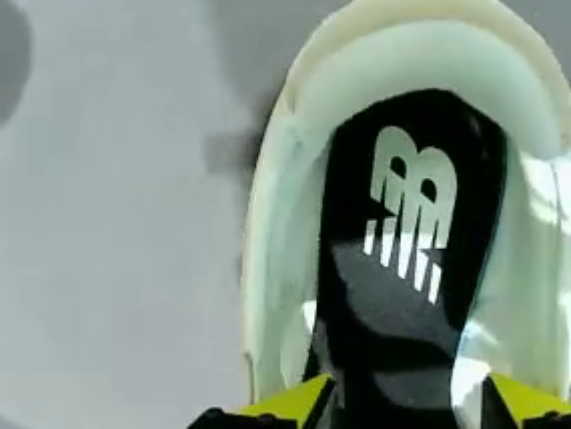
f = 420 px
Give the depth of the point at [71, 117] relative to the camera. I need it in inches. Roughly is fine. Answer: The point at [71, 117] sits about 8 in away.
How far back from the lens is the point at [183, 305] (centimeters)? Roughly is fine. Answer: Maybe 21 cm.
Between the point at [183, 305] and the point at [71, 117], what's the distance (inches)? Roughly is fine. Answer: The distance is about 5 in.
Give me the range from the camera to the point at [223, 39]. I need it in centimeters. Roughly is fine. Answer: The camera is 18 cm from the point at [223, 39].
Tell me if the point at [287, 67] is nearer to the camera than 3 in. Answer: no
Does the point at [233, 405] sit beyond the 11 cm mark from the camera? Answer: yes
